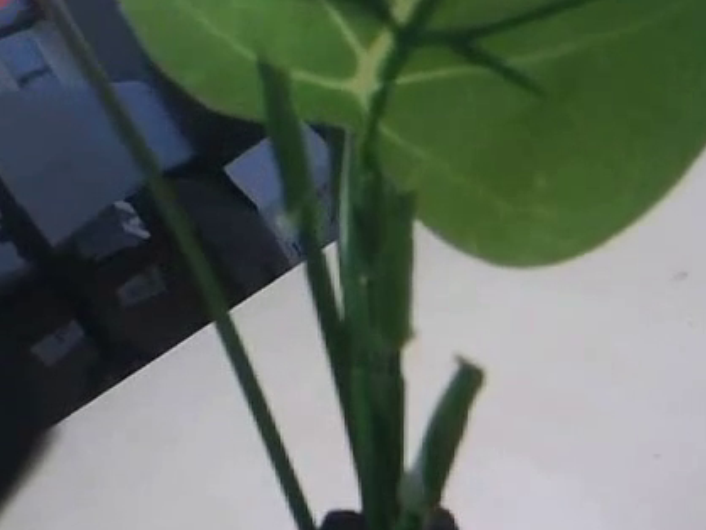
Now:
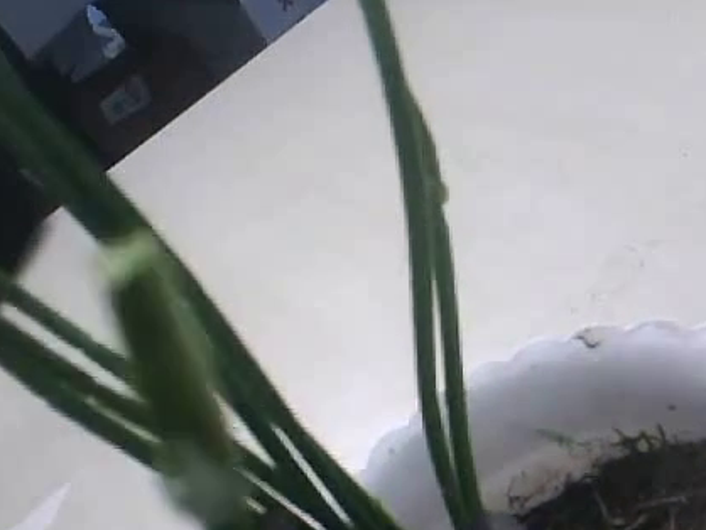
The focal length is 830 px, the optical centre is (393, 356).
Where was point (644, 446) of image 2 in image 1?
out of view
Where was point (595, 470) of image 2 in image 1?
out of view
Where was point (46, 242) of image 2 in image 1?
[50, 455]
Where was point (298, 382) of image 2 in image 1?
out of view
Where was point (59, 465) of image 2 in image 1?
out of view
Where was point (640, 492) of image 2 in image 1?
out of view
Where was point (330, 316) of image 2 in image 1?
out of view
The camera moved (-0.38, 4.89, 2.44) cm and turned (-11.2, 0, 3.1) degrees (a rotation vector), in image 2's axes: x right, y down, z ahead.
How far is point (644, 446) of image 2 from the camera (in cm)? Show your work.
Same point in image 1: out of view, so can't triangulate
Depth by eye ≈ 16.3 cm
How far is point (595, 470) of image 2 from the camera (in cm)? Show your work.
Same point in image 1: out of view, so can't triangulate
Depth by eye ≈ 16.9 cm
